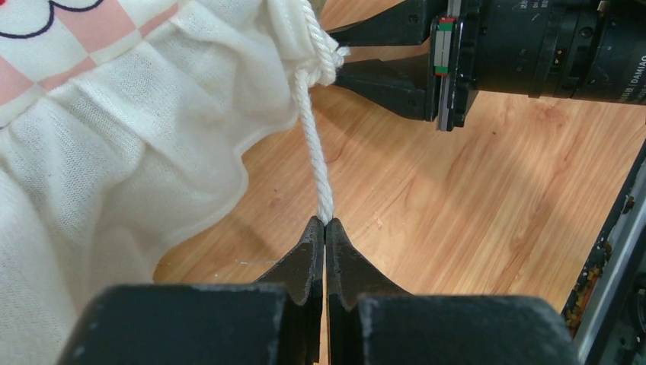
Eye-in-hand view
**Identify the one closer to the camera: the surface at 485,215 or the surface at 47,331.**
surface at 47,331

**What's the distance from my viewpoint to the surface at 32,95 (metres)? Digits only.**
0.082

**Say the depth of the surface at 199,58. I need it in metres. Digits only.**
0.110

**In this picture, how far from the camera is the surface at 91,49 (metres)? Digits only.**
0.089

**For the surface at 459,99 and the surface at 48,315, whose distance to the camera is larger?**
surface at 459,99

